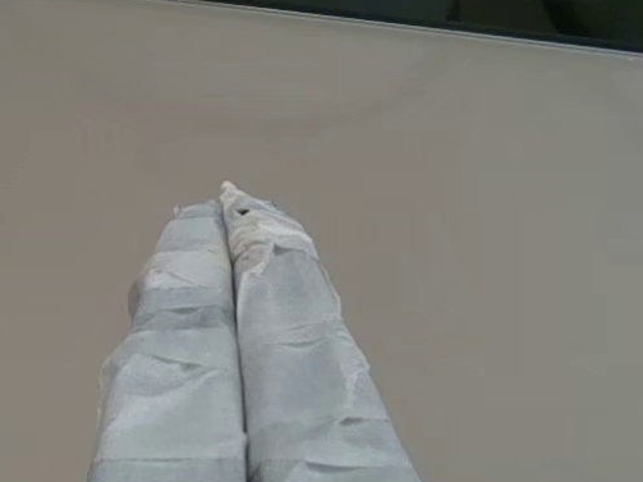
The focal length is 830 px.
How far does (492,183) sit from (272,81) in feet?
0.32

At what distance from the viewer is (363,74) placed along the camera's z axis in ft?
1.17

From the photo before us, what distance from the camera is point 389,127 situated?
1.119ft

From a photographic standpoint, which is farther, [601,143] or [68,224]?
[601,143]

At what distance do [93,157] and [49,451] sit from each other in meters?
0.12

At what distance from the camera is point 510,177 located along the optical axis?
13.23 inches

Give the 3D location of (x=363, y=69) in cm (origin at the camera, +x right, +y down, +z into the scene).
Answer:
(1.6, -7.2, 36.0)

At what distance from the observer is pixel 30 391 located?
9.36 inches

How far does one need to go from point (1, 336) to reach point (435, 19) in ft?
0.80

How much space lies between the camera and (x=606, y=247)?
322mm

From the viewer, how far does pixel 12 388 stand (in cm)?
23.7

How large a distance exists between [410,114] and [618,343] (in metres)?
0.12

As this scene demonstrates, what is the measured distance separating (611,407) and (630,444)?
0.042 ft

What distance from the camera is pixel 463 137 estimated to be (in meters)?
0.34

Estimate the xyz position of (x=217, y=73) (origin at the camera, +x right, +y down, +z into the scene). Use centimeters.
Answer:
(-4.4, -6.9, 34.2)

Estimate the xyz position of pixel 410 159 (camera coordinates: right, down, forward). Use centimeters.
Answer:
(3.3, -3.1, 33.2)

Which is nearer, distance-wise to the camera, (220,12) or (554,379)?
(554,379)

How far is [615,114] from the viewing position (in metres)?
0.37

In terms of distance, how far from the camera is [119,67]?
334 mm

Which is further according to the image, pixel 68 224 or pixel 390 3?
pixel 390 3
